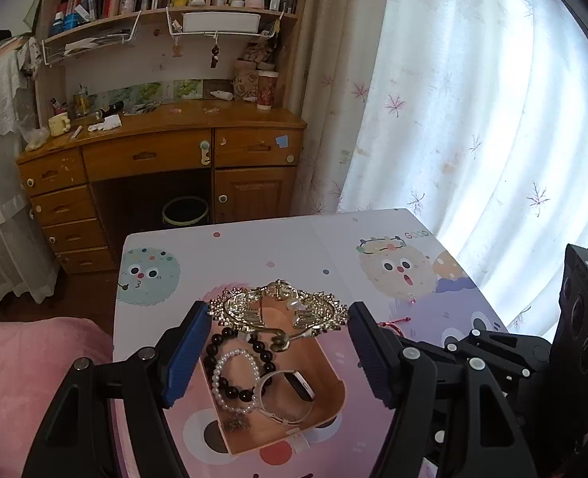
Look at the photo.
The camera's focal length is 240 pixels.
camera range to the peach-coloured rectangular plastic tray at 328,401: 23 cm
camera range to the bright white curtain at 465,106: 36 cm
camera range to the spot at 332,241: 46 cm
